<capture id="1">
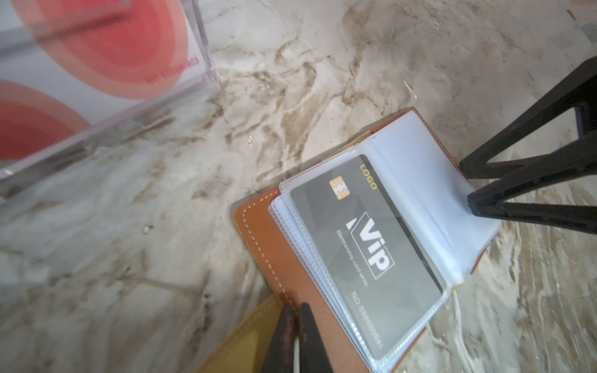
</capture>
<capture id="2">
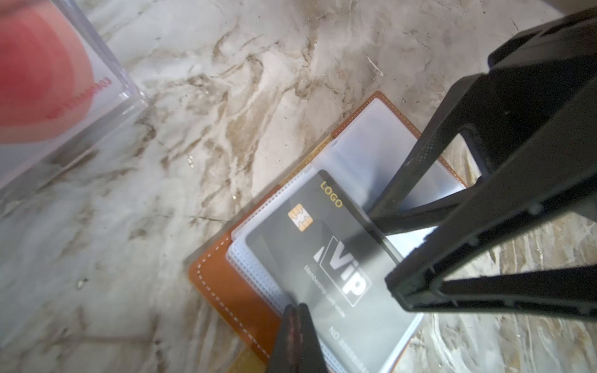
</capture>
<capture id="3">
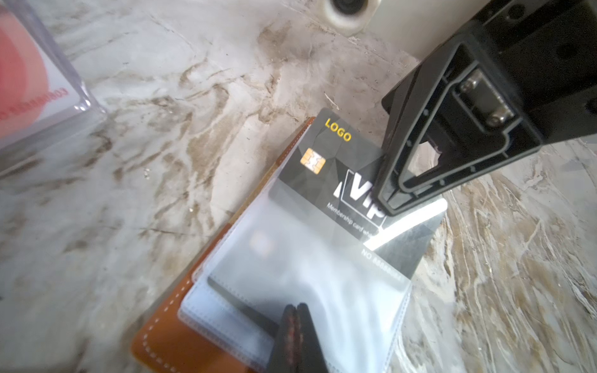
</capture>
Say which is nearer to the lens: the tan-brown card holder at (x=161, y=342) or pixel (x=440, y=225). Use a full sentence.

The nearer to the camera, of the tan-brown card holder at (x=161, y=342) and pixel (x=440, y=225), is the tan-brown card holder at (x=161, y=342).

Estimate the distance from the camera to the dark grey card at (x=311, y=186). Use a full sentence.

From where the picture was taken, the dark grey card at (x=311, y=186) is about 10.8 cm away.

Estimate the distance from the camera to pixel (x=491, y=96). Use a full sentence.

Relative to the camera, pixel (x=491, y=96) sits at a depth of 10.6 cm.

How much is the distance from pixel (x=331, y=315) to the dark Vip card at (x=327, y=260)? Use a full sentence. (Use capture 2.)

A straight line from pixel (x=331, y=315) to the dark Vip card at (x=327, y=260) would be 2.3 cm long.

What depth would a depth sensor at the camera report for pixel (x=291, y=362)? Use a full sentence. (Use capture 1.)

The range from the camera to pixel (x=291, y=362) is 6.4 cm.

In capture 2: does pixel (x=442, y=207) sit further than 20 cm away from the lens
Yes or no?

no

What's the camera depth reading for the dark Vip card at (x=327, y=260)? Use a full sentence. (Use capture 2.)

The dark Vip card at (x=327, y=260) has a depth from the camera of 10.4 cm.

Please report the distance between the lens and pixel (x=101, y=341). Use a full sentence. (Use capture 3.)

From the look of it, pixel (x=101, y=341) is 7.6 cm from the camera.

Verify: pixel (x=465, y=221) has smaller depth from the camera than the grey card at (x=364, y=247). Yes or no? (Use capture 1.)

no

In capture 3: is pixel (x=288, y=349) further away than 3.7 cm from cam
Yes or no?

yes

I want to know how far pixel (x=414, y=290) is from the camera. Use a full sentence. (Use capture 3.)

Pixel (x=414, y=290) lies at roughly 13.6 cm from the camera.

